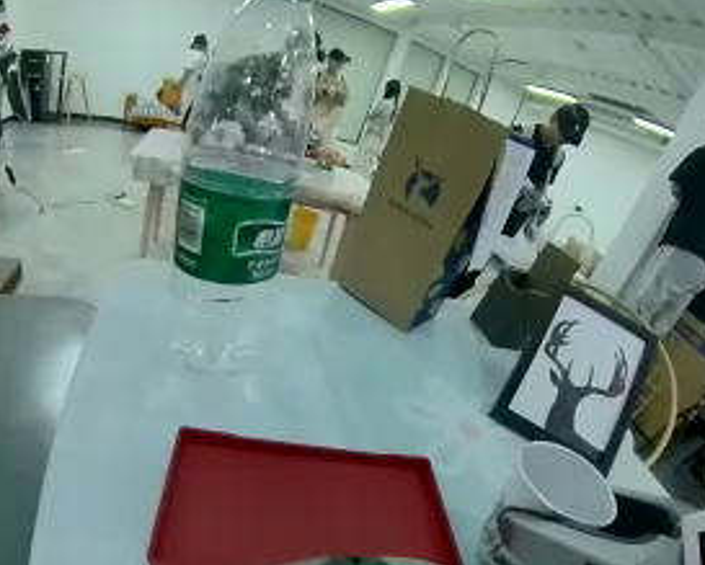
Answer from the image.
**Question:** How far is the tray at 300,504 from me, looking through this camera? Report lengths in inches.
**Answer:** 9.1 in.

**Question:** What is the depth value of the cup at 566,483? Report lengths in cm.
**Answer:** 23.8 cm.

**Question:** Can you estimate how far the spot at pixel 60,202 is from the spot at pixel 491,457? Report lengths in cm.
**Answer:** 332.6 cm.

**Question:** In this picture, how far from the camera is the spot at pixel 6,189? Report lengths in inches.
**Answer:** 99.1 in.

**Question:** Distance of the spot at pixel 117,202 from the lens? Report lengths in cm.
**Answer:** 286.6 cm.

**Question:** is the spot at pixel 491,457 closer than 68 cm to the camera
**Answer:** Yep.

